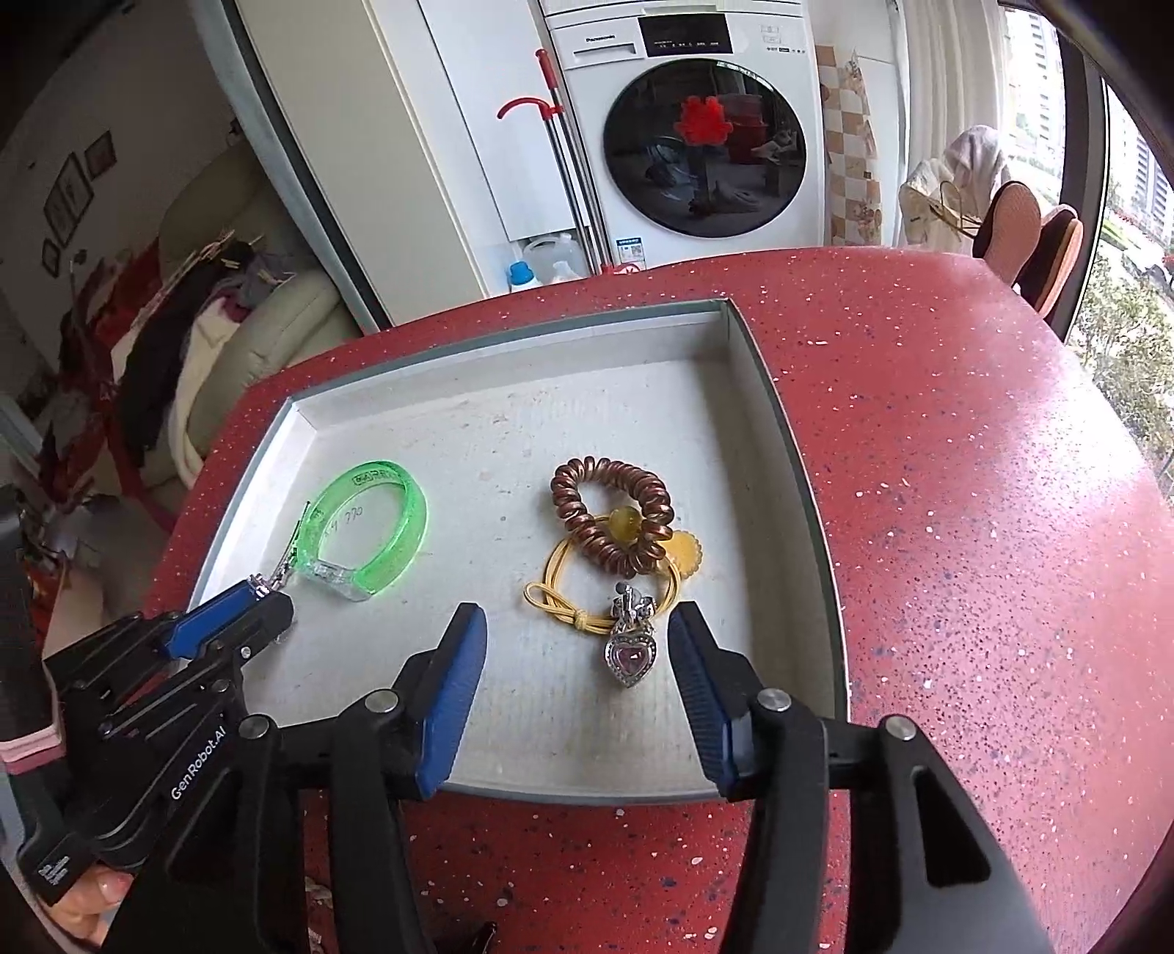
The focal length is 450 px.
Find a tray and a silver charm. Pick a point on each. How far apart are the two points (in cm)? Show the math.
Tray: at (666, 389), depth: about 22.1 cm
Silver charm: at (629, 654), depth: about 14.3 cm
Offset across the image: about 11.1 cm
Depth offset = 22.1 - 14.3 = 7.8 cm
Straight-line distance = sqrt(offset across the image^2 + depth offset^2) = sqrt(11.1^2 + 7.8^2) = 13.6 cm
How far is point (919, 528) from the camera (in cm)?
14.8
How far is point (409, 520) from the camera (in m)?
0.193
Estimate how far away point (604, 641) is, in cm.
15.4
